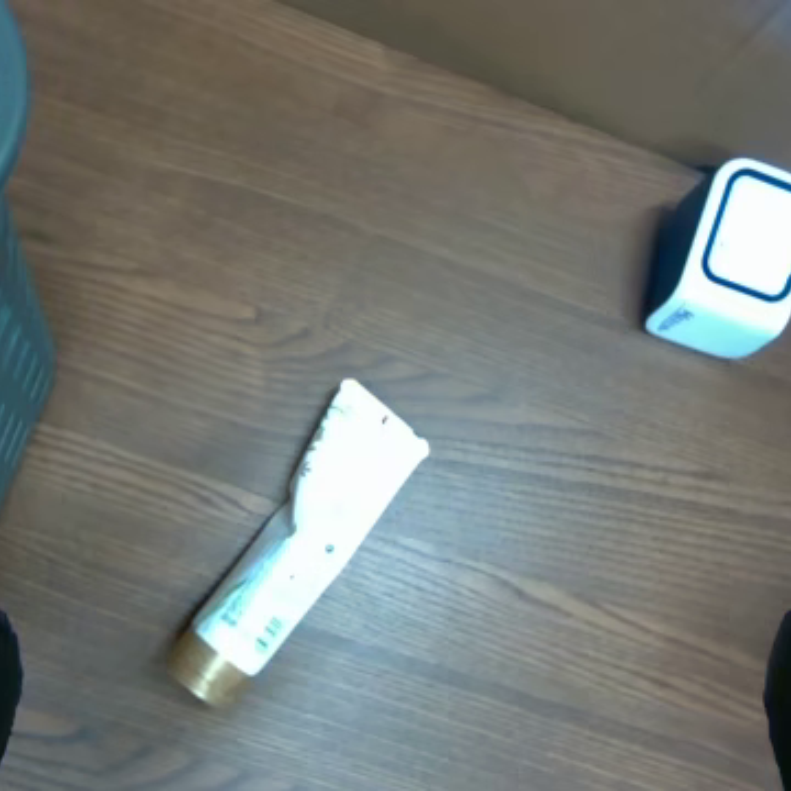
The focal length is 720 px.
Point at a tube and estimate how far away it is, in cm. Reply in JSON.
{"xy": [365, 453], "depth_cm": 46.3}
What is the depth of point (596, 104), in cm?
57.4
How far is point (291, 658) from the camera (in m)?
0.45
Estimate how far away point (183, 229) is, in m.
0.51
